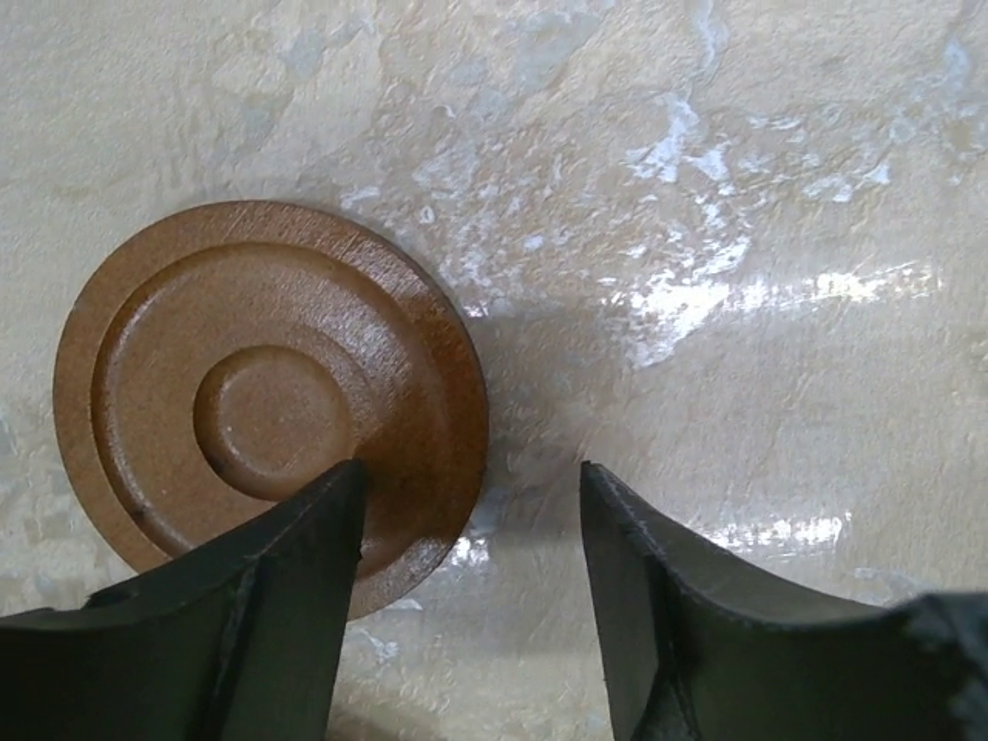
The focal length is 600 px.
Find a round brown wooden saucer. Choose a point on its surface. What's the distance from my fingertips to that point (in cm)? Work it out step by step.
Where the fingertips would meet: pixel (470, 475), depth ≈ 14.8 cm
Round brown wooden saucer: pixel (255, 343), depth ≈ 14.6 cm
Ahead = object depth - fingertip depth = 14.6 - 14.8 = -0.2 cm
Right of the fingertips ≈ -5.2 cm
Down from the fingertips ≈ -3.2 cm
Distance = √(ahead² + right² + down²) = √((-0.2)² + (-5.2)² + (-3.2)²) = 6.1 cm
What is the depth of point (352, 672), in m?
0.171
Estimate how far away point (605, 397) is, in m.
0.152
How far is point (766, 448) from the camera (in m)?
0.152
